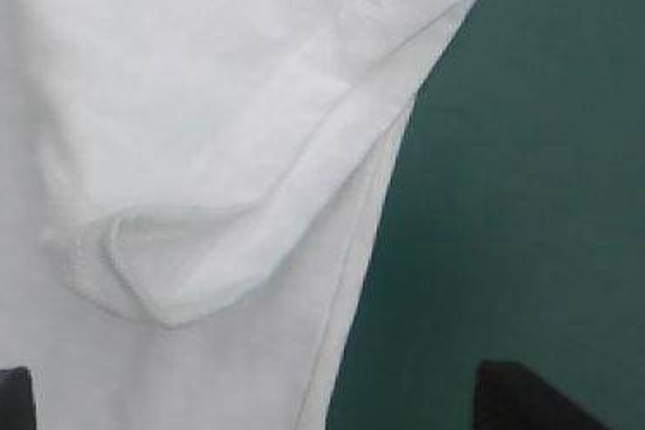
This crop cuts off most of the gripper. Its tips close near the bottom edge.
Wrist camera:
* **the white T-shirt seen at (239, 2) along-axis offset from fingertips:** 6.6 in
